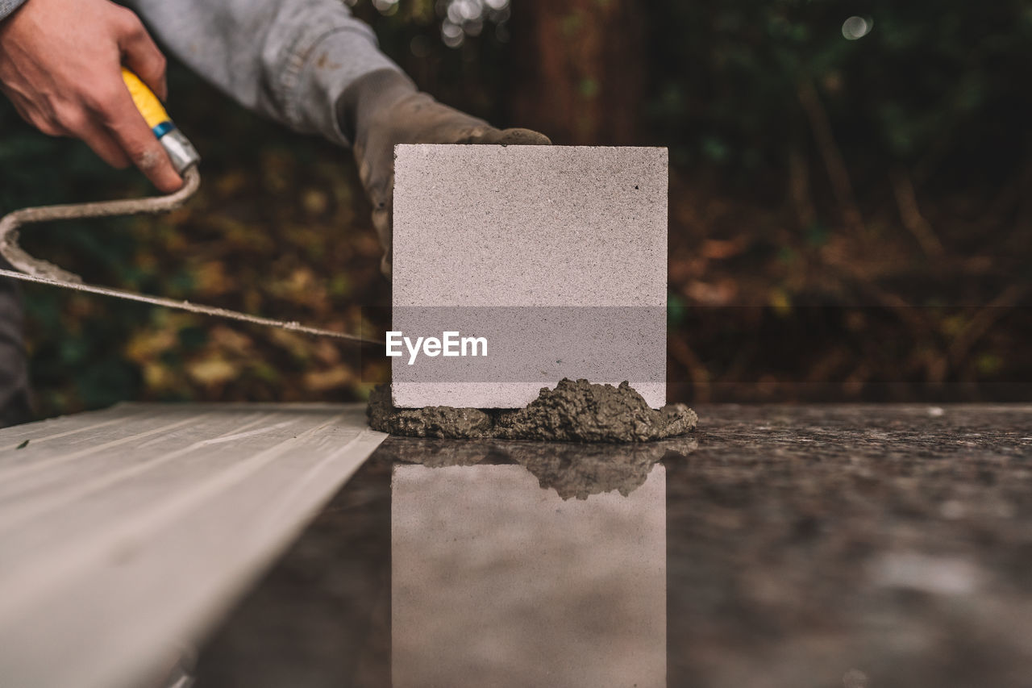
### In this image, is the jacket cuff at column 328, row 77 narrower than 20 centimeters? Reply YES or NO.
YES

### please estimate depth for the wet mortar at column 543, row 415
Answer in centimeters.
Around 52.1 centimeters

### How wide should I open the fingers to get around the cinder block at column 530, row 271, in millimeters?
Around 160 millimeters

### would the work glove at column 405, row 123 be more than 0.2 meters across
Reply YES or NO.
NO

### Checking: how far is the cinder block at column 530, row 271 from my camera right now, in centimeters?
Around 52.2 centimeters

